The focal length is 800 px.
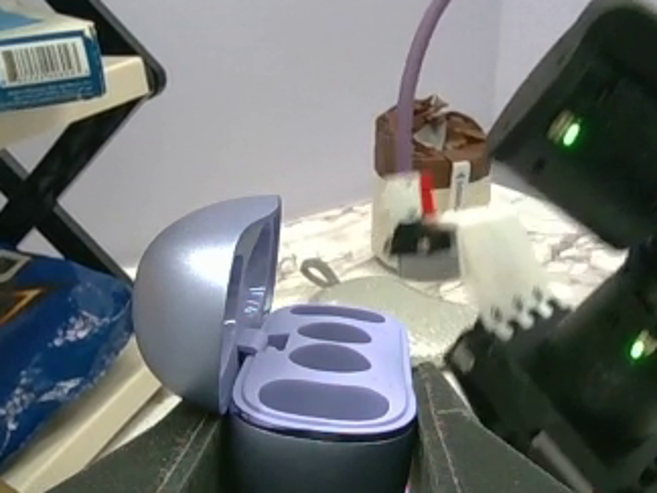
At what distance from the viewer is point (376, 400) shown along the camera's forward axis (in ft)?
0.380

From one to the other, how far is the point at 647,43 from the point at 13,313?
0.408m

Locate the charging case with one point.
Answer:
(319, 366)

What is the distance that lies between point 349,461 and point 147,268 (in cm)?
3.9

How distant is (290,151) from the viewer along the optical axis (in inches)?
33.64

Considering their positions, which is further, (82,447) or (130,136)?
(130,136)

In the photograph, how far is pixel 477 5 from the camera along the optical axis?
93.7cm

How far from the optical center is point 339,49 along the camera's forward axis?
84.8cm

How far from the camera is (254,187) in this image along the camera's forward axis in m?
0.843

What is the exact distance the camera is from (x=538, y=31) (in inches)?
36.42

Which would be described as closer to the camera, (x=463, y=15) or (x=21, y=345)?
(x=21, y=345)

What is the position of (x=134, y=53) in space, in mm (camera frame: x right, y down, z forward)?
(-120, -120, 506)

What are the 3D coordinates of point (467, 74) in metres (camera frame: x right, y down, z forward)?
(0.169, -0.208, 0.965)

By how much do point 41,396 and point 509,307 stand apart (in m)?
0.283

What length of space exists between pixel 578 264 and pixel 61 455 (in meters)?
0.501

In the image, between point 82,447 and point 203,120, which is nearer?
point 82,447

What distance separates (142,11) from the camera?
0.717 meters

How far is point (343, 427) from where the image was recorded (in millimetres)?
106
